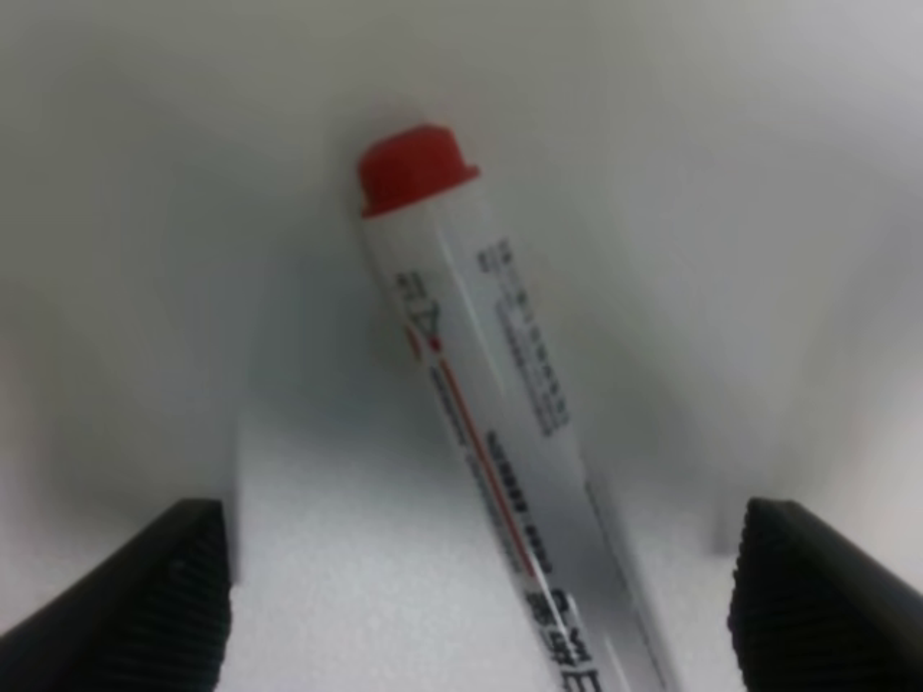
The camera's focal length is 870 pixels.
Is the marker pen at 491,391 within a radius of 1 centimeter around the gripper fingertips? No
